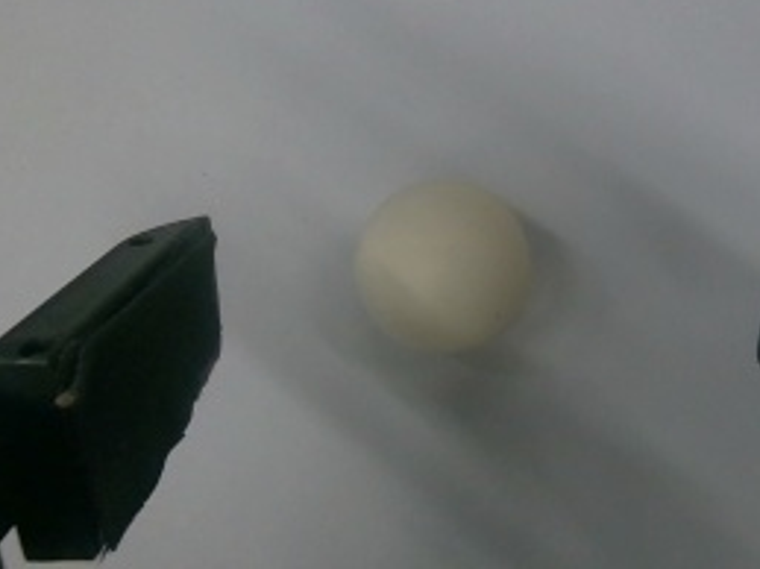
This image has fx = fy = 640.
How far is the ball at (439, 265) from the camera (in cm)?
14.4
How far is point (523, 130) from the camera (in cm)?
18.4
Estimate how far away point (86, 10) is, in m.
0.199
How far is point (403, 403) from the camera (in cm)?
16.3
